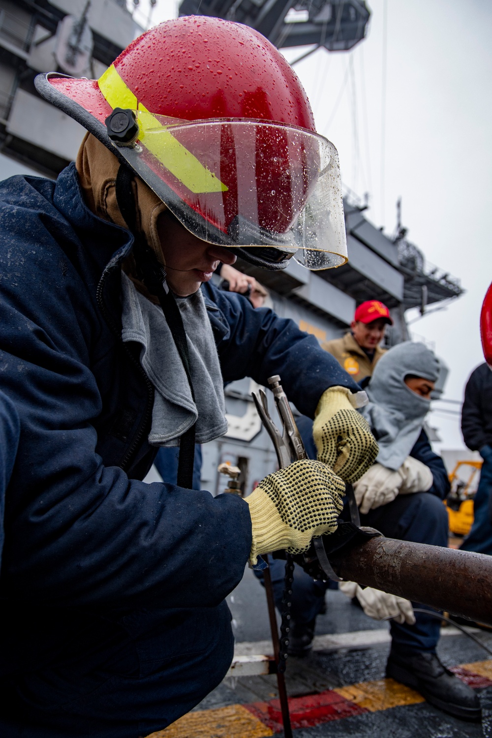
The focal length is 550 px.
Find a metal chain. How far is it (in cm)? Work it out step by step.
Position in the image: (286, 614)
Edges: (282, 673), (289, 553)
Apparent span = √((289 − 282)² + (673 − 553)²) = 120 px
True span ≈ 15.6 cm
Depth = focal length × true span ÷ apparent span = 550 × 15.6 ÷ 120 = 71.5 cm
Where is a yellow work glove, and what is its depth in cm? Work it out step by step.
Position in the image: (294, 507)
Edges: (250, 555), (332, 472)
Apparent span = √((332 − 250)² + (555 − 472)²) = 117 px
True span ≈ 13.1 cm
Depth = focal length × true span ÷ apparent span = 550 × 13.1 ÷ 117 = 61.6 cm
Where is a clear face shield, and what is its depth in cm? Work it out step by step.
Position in the image: (246, 183)
Edges: (118, 147), (344, 223)
Apparent span = √((344 − 118)² + (223 − 147)²) = 238 px
True span ≈ 28.1 cm
Depth = focal length × true span ÷ apparent span = 550 × 28.1 ÷ 238 = 64.9 cm
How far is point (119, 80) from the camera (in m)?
0.689
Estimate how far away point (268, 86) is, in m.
0.680
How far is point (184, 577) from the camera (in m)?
0.538
